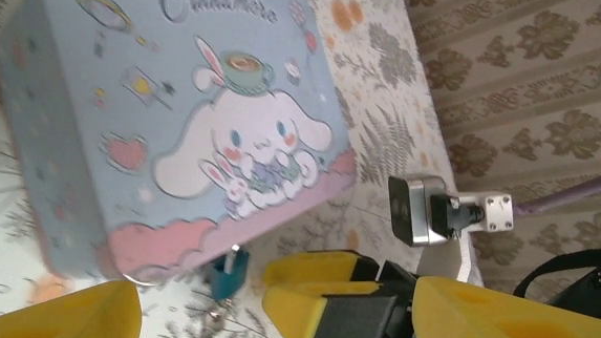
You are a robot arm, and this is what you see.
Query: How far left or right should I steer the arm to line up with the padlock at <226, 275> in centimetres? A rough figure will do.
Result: left by 3 cm
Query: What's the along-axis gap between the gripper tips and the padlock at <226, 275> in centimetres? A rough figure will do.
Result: roughly 11 cm
